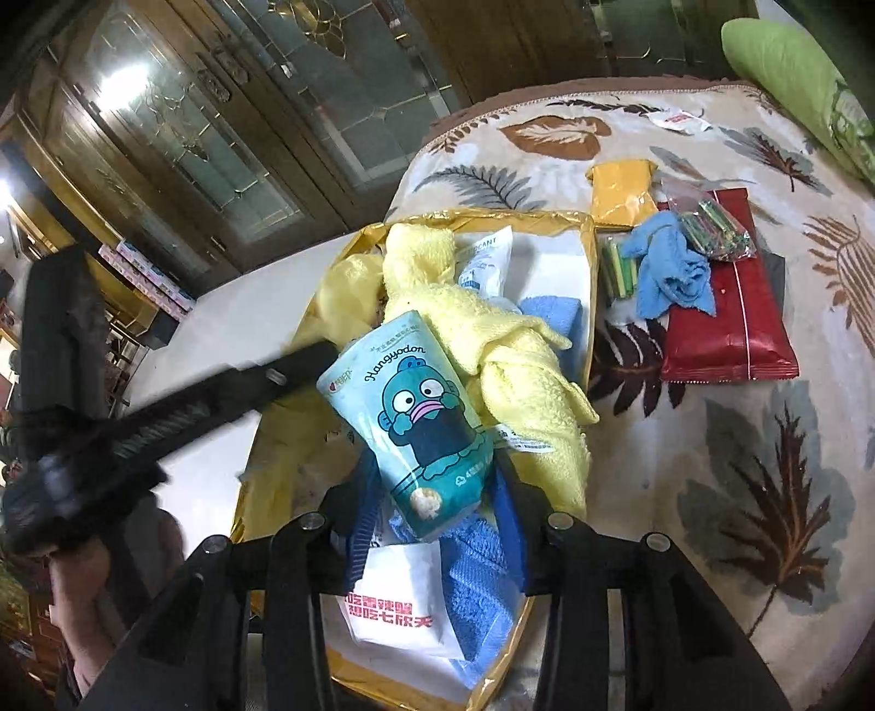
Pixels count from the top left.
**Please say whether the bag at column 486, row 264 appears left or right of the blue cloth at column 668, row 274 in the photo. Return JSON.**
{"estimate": "left"}

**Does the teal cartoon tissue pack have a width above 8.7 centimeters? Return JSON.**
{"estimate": false}

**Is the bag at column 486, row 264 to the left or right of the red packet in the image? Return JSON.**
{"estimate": "left"}

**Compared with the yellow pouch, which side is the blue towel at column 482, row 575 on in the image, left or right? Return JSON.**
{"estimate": "left"}

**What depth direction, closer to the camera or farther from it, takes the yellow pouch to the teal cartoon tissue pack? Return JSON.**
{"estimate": "closer"}

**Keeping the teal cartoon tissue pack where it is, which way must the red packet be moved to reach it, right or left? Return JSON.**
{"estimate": "left"}

